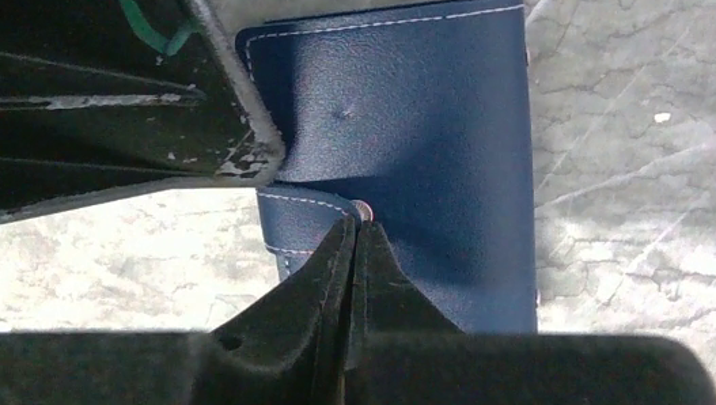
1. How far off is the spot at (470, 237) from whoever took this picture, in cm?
15.8 cm.
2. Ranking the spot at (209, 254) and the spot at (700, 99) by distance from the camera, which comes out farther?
The spot at (209, 254).
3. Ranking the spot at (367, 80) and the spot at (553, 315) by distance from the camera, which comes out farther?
The spot at (553, 315).
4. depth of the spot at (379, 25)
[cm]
14.2 cm.
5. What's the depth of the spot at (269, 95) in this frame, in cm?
15.2 cm.
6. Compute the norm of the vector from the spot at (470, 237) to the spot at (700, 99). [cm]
7.8 cm.
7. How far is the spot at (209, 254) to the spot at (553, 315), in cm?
11.6 cm.
